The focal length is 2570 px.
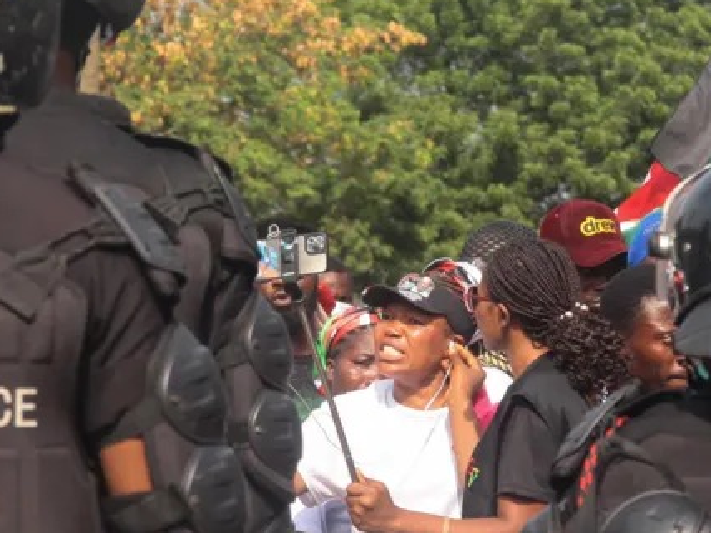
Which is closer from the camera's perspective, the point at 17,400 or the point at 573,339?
the point at 17,400

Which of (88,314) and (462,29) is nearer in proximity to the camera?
(88,314)

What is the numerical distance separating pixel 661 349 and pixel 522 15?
42.9m

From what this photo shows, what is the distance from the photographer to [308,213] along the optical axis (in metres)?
39.7

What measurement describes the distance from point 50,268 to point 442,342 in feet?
13.9

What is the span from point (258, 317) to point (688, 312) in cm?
86

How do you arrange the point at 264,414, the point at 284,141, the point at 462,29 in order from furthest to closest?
the point at 462,29
the point at 284,141
the point at 264,414

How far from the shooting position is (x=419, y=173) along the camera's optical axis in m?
41.1

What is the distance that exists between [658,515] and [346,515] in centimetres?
406

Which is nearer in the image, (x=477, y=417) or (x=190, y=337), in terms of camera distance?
(x=190, y=337)

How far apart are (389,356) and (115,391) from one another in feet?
13.6

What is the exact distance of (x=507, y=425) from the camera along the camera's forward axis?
691cm

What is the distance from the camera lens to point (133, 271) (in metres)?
4.30

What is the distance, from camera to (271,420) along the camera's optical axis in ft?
16.5

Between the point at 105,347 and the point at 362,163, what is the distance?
35522 mm

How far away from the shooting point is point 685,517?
476 centimetres

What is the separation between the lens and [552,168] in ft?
152

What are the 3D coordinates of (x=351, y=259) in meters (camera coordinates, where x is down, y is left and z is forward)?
(-0.10, 0.06, 40.10)

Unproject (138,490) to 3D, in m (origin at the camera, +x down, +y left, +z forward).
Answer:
(0.37, 0.36, 4.27)

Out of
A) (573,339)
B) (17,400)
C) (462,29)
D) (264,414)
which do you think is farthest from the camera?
(462,29)

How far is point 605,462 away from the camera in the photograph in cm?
519

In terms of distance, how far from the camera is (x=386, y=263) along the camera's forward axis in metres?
41.9

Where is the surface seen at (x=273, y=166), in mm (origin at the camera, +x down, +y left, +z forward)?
(-1424, 1175, 36754)
